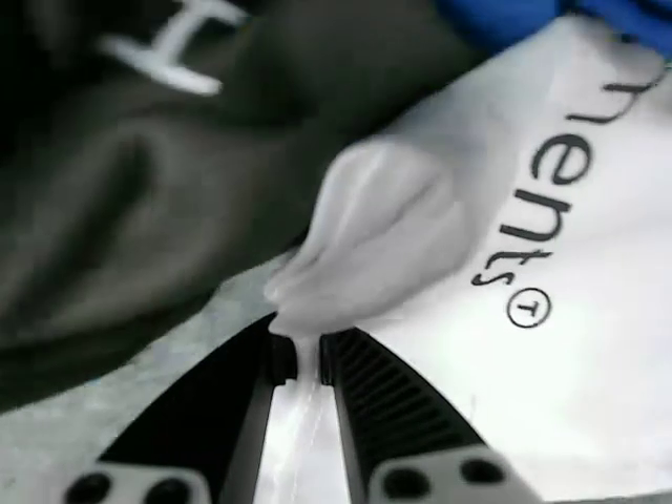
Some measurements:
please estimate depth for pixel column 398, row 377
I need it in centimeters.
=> 10.2 centimeters
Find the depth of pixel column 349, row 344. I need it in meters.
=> 0.117 meters
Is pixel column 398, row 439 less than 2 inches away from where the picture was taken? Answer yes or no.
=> no
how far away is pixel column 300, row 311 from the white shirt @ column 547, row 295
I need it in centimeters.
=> 6.9 centimeters
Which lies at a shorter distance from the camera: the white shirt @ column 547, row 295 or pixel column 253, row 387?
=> pixel column 253, row 387
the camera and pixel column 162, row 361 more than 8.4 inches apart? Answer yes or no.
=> no
